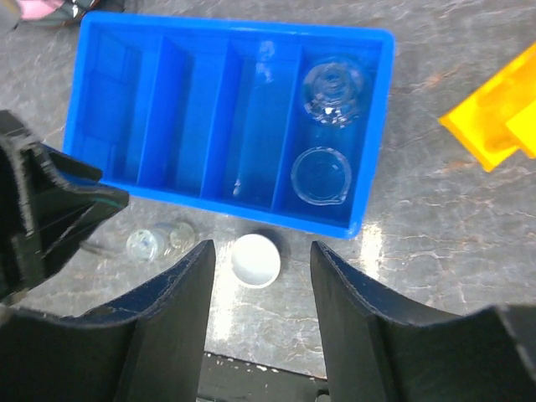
> i want the blue tray at pixel (209, 203) where the yellow rack at pixel (494, 113) is. how far left/right, up/down and forward/back in camera terms? (Unit: inches)
right 11.7 inches, up 3.7 inches and forward 0.1 inches
> Looking at the gripper camera image, is the blue tray at pixel (209, 203) wider than 4 inches?
yes
